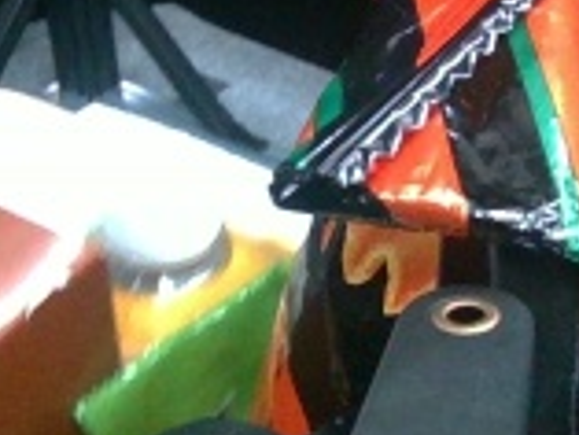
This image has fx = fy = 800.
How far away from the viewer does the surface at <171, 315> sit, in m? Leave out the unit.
0.23

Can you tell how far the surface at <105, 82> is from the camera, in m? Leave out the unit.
1.58

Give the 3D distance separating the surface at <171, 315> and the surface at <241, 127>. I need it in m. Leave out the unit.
1.31

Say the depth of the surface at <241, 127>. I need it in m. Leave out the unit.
1.52

